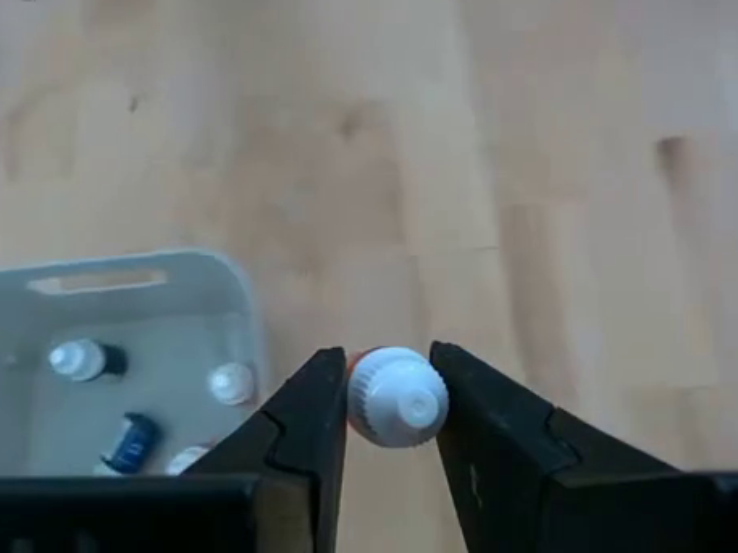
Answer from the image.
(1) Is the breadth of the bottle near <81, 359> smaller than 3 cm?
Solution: Yes
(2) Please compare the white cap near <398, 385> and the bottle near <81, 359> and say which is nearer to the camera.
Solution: The white cap
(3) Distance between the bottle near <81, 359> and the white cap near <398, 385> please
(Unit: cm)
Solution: About 18.8 cm
